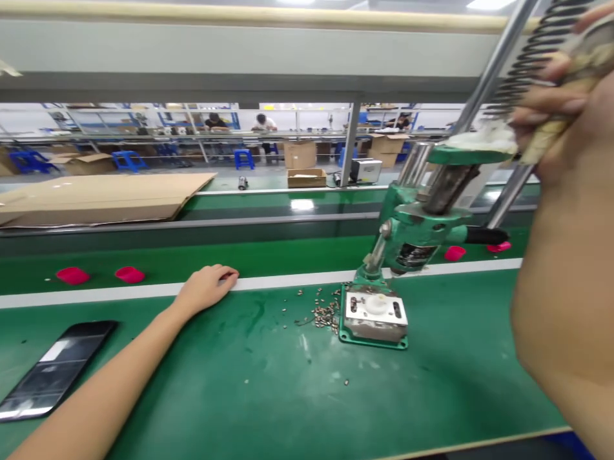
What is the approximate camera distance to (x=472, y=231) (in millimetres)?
215

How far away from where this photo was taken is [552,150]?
167 millimetres

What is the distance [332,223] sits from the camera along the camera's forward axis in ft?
4.04

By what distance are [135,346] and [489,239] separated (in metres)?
0.51

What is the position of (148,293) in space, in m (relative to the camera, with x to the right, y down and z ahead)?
(-0.302, 0.161, 0.386)

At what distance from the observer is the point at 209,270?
446 mm

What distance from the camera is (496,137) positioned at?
0.13 m

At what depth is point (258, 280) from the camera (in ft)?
1.54

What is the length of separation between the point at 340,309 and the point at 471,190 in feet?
1.16

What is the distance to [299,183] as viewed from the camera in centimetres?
102.4

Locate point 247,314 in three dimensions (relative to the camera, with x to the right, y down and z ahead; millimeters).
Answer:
(-115, 217, 389)

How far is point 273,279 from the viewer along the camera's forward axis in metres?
0.48

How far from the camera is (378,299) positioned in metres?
0.33

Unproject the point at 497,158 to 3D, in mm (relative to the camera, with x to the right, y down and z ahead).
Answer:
(130, -65, 135)
